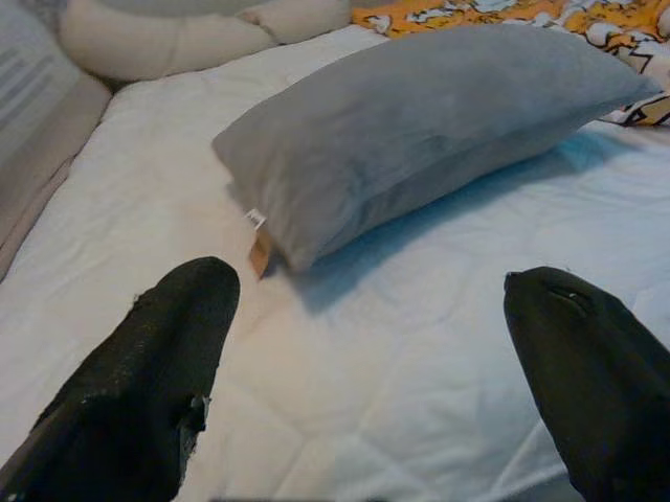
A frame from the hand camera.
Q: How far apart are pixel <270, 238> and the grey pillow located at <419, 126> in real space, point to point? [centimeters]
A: Roughly 16.0 centimeters.
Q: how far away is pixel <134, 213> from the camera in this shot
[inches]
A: It's roughly 21.7 inches from the lens.
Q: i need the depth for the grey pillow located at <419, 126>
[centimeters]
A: 35.4 centimeters, roughly.
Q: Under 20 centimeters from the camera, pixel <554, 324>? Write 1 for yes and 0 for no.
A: 1
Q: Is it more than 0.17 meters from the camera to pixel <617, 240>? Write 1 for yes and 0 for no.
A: 1
